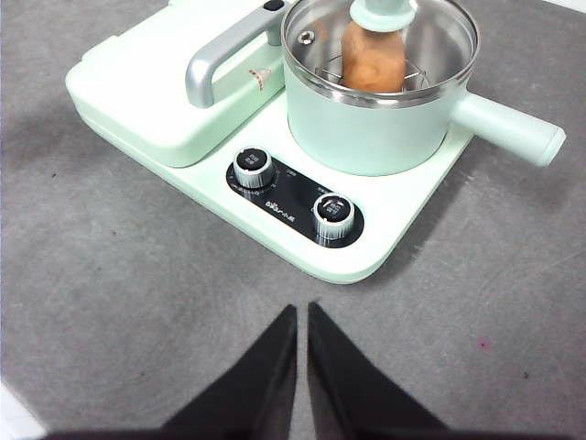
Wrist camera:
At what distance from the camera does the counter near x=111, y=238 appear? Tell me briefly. Measured from the camera, the counter near x=111, y=238 is 39.9 centimetres away.
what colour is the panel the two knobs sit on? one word Black
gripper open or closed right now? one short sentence The gripper looks closed, with only a thin gap between its fingers.
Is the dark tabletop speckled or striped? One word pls Speckled
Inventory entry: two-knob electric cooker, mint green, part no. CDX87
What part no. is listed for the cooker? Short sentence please The cooker's part number is CDX87.
